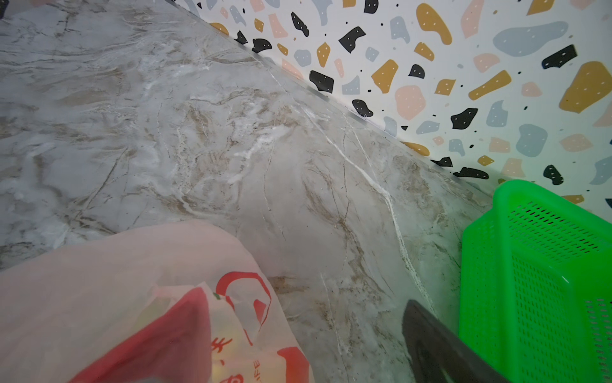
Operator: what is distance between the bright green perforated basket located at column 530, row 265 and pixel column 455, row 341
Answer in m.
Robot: Roughly 0.445 metres.
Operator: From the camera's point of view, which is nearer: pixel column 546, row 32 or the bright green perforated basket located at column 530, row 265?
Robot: Pixel column 546, row 32.
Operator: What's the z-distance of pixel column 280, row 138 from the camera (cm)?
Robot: Roughly 36.7 centimetres.
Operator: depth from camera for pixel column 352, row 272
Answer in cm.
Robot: Roughly 29.6 centimetres.
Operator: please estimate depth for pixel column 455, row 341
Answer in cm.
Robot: Roughly 6.9 centimetres.
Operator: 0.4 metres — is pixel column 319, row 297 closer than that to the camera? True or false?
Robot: True.
